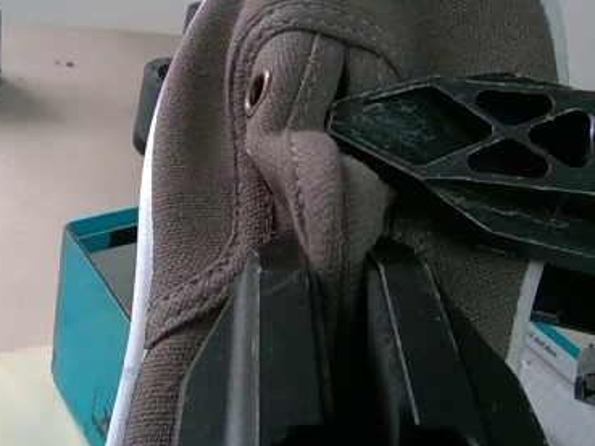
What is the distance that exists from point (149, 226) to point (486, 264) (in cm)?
5.7

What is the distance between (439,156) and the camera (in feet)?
0.322

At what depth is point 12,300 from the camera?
29.0 cm

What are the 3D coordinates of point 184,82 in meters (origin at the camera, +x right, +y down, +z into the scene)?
(-0.022, -0.027, 0.120)

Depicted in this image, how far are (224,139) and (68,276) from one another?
15.1cm

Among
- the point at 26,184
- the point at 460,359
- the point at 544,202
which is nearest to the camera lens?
the point at 460,359

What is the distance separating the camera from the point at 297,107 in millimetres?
101

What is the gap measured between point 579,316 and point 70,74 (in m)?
0.439

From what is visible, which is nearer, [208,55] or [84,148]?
[208,55]

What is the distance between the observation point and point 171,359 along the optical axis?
0.093 meters

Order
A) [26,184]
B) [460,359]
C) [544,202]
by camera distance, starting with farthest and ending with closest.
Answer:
[26,184]
[544,202]
[460,359]

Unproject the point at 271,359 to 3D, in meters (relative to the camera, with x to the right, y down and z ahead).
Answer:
(-0.003, 0.014, 0.064)

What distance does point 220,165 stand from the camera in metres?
0.110

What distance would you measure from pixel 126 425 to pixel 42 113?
1.240 ft

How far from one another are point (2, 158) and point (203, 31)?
299mm

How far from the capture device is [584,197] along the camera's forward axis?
0.091 m

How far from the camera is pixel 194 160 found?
0.370 feet

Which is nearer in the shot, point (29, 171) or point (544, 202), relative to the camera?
point (544, 202)

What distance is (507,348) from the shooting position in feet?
0.297

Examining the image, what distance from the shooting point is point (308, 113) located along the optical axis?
0.100m

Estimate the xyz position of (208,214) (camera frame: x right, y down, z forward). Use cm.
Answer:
(-1.5, -0.1, 10.6)

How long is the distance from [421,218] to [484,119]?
1.8 cm

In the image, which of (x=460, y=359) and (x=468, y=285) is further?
(x=468, y=285)
